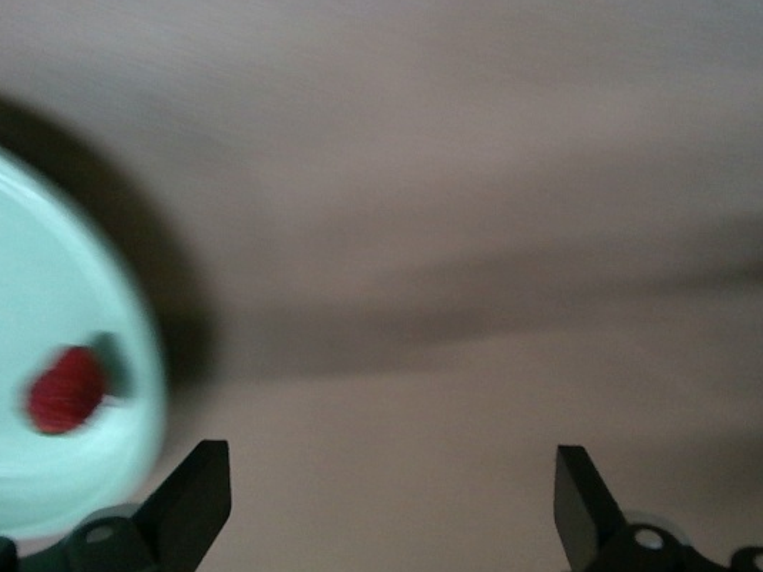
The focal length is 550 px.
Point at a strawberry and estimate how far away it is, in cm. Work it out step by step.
Position in the image: (67, 392)
Edges: (46, 371), (90, 413)
Size in pixels = √((90 − 46)² + (413 − 371)²) = 61 px
Real size ≈ 2.4 cm
Distance = focal length × real size / size in pixels = 550 × 2.4 / 61 = 21.6 cm
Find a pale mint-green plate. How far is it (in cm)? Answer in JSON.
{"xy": [50, 286], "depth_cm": 22.3}
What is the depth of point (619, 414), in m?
0.242
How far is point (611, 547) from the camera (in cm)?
10.3
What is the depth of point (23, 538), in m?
0.249
